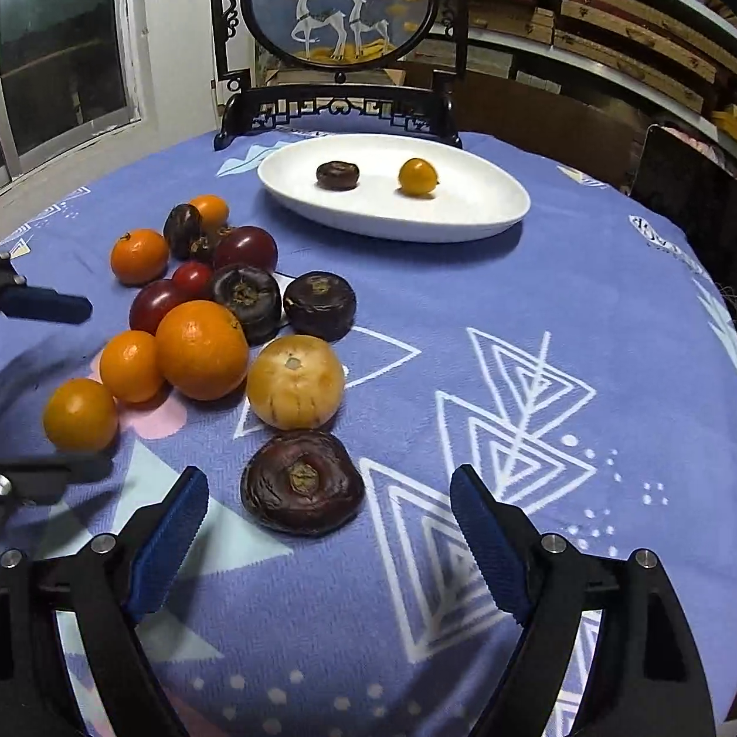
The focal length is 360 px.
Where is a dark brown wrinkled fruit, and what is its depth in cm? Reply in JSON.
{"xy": [304, 486], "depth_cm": 12.2}
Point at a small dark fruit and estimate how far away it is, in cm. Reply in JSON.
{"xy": [336, 174], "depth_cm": 29.8}
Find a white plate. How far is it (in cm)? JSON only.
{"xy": [476, 200], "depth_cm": 30.5}
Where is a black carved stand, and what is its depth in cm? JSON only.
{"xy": [417, 111], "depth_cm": 47.0}
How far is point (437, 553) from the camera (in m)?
0.121
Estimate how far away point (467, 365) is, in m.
0.182
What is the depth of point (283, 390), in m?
0.137
